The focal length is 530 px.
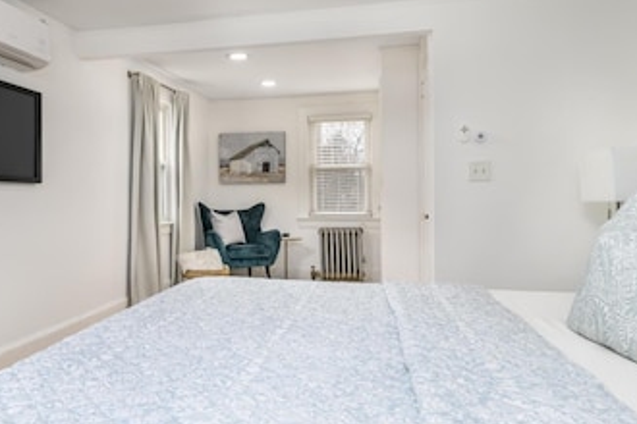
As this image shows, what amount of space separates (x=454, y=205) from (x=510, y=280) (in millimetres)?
542

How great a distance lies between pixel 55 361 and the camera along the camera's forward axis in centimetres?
116

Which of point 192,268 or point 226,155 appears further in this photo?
point 226,155

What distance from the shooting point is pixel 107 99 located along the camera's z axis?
4.02 metres

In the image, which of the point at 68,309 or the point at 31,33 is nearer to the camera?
the point at 31,33

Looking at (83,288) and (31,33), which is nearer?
(31,33)

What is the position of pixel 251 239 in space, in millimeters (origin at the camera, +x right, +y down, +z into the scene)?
(-803, 319, 6004)

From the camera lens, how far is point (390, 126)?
4.29m

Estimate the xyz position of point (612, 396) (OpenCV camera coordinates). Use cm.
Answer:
(56, 36, 114)

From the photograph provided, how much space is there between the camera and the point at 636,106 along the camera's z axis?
10.8 feet

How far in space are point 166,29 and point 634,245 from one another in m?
3.04

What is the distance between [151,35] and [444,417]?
132 inches

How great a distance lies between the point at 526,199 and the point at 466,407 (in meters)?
2.53

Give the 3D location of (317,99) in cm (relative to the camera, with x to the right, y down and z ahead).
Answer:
(-6, -136, 634)

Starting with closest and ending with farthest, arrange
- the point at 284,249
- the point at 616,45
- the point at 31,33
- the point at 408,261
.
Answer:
the point at 31,33, the point at 616,45, the point at 408,261, the point at 284,249

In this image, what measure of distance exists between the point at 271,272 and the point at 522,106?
146 inches

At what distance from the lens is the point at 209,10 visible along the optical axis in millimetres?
3302

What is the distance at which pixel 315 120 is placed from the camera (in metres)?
6.38

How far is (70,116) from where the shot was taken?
3534 millimetres

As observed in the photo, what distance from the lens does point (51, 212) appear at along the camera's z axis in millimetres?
3350

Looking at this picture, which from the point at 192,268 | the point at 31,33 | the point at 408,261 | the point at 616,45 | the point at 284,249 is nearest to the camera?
the point at 31,33

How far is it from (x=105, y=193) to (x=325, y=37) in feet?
6.94

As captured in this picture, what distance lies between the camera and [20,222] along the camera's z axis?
3.05 m
